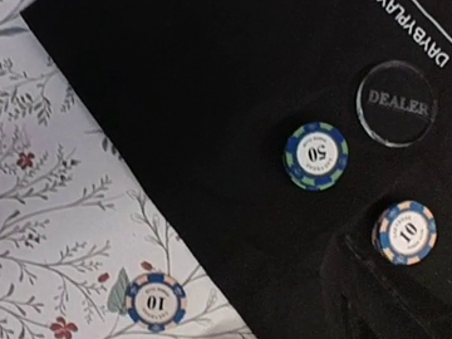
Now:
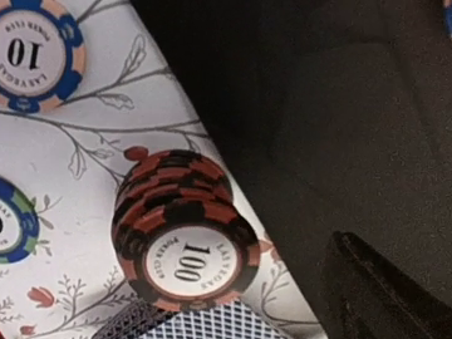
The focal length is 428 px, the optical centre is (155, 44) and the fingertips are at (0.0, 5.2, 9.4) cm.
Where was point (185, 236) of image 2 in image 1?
out of view
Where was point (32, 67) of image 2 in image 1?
[160, 309]
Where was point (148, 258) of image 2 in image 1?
out of view
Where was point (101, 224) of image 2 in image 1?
out of view
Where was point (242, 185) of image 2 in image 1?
out of view
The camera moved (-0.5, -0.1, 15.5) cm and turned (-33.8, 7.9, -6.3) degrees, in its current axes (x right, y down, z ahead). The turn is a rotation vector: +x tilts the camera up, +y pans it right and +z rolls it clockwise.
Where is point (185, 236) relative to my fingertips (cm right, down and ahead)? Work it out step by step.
Same point in image 1: out of view, so can't triangulate
Estimated depth ≈ 10.7 cm
Right of the camera ≈ 0.8 cm
Down from the camera ≈ 5.2 cm
Offset = (right, down, depth) − fingertips = (0.8, 5.2, 10.7) − (0.0, 5.2, 9.4) = (0.8, 0.0, 1.3) cm
Would closing now pinch that exact spot? maybe
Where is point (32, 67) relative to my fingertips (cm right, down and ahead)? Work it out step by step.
Same point in image 1: (160, 309)
Lens distortion: large, but it has little effect on this depth
With the camera's turn undone = (160, 309) rotated by (33.8, -7.9, 6.3) degrees = (91, 26)
Disparity in x = 91 − 32 = 59 px
Pixels from centre = 91 − 155 = -64 px
Depth = (focal length × move right − pixels from centre × move ahead) ÷ disparity = (428 × (-0.5) − (-64) × 15.5) ÷ 59 = (-214 − (-992)) ÷ 59 = 778 ÷ 59 = 13.2 cm
Right of the camera = (x − centre x) × depth ÷ focal length = (32 − 155) × 13.2 ÷ 428 = -3.8 cm
Down from the camera = (y − centre y) × depth ÷ focal length = (67 − 44) × 13.2 ÷ 428 = 0.7 cm
Offset = (right, down, depth) − fingertips = (-3.8, 0.7, 13.2) − (0.0, 5.2, 9.4) = (-3.8, -4.5, 3.8) cm
Would closing now pinch that exact spot? no
